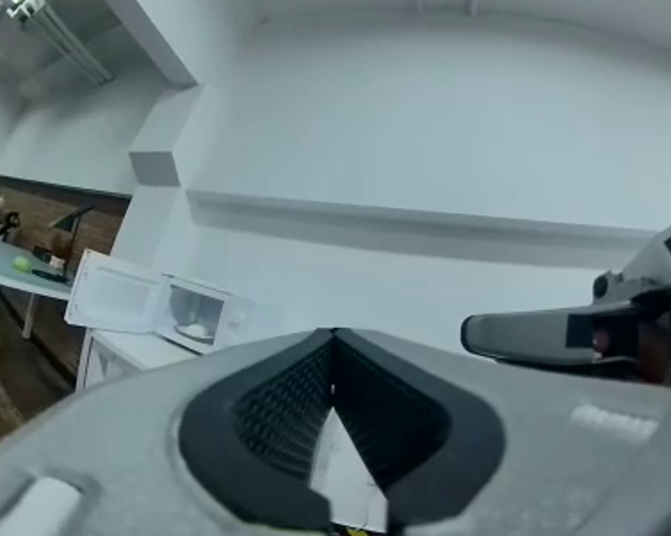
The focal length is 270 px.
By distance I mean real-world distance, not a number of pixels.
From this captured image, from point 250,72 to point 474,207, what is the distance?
166.0cm

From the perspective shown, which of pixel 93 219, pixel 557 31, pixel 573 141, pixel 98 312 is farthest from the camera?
pixel 93 219

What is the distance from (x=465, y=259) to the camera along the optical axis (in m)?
1.134

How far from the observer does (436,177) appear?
3.496ft

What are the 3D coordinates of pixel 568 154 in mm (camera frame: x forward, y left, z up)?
(947, -1111, 470)

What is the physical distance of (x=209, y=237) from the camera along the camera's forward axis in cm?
143.1

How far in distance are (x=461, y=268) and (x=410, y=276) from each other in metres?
0.231

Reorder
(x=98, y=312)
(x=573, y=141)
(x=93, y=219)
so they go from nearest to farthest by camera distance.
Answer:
(x=98, y=312), (x=573, y=141), (x=93, y=219)

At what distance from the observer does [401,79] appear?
120.8 cm

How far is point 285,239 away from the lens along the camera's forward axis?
1331mm

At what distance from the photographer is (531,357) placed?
13.8 centimetres

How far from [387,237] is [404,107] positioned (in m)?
0.675

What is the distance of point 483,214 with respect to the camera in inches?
39.22

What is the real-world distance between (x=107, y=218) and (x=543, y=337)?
2477 mm

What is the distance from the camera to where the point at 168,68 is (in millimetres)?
1167

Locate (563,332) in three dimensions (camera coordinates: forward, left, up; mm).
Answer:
(127, -125, -42)

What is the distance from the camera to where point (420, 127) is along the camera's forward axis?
112.8 centimetres

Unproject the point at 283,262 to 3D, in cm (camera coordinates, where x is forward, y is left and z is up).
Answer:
(130.9, 25.1, 2.2)

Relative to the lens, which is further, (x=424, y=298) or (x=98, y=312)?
(x=424, y=298)

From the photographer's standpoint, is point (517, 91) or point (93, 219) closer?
point (517, 91)

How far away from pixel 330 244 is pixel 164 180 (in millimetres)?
1019

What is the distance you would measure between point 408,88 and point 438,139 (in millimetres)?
387

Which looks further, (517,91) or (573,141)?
(517,91)
